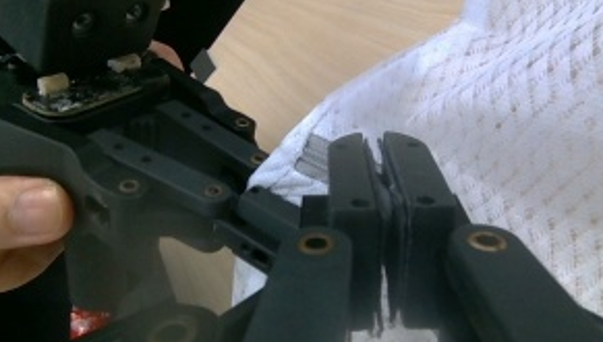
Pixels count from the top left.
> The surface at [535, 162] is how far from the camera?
Around 13.8 centimetres
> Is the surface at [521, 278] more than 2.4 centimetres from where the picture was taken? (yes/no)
Yes
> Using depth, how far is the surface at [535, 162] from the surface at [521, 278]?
Around 9.3 centimetres
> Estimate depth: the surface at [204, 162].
Around 12.9 centimetres
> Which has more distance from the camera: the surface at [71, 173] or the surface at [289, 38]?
The surface at [289, 38]
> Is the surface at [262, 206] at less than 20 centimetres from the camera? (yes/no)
Yes
